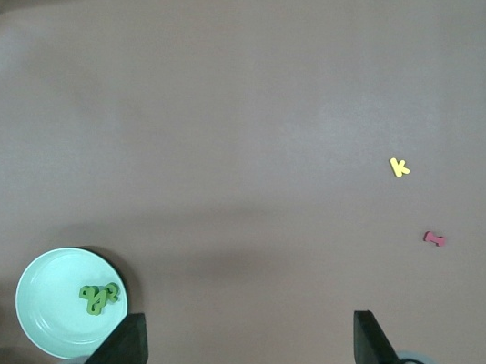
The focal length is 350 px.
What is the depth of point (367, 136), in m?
0.591
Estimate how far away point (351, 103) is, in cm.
58.9
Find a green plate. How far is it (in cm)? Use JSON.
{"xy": [56, 323], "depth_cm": 63.1}
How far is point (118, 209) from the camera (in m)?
0.620
